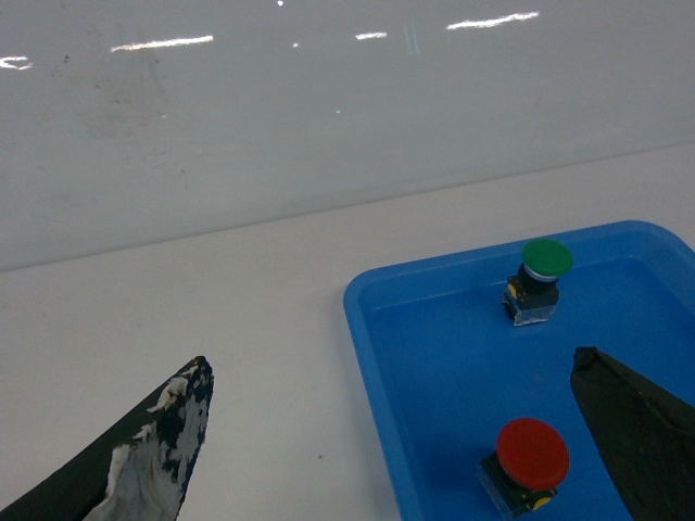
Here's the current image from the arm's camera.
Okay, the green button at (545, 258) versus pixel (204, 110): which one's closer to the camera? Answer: green button at (545, 258)
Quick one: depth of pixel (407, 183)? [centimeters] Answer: 53.9
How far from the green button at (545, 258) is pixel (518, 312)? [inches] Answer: 2.1
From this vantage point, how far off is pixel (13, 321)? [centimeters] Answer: 41.0
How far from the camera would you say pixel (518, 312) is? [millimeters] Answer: 367
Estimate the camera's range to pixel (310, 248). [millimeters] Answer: 466
